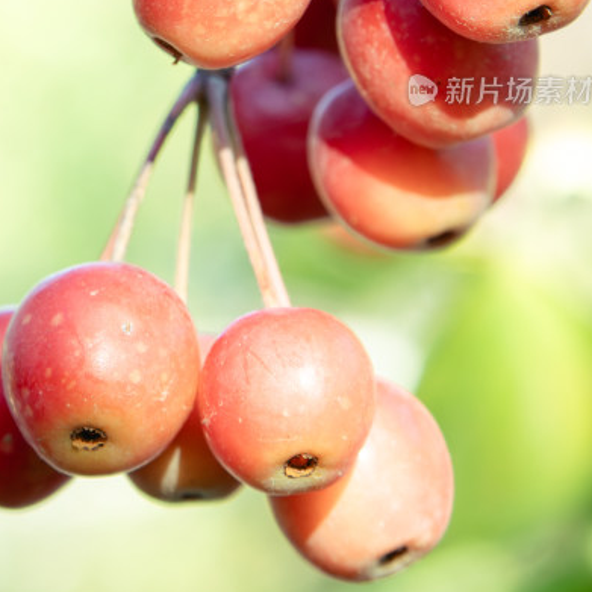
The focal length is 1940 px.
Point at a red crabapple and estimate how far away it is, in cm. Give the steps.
Pixel: (100, 367)
Edges: (87, 474), (114, 262)
Size in the image = √((114 - 87)² + (474 - 262)²) = 214 px
Physical size ≈ 2.4 cm
Depth = focal length · physical size / size in the image = 1940 · 2.4 / 214 = 21.8 cm
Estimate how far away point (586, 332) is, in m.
0.352
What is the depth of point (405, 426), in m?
0.235
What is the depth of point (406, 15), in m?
0.225
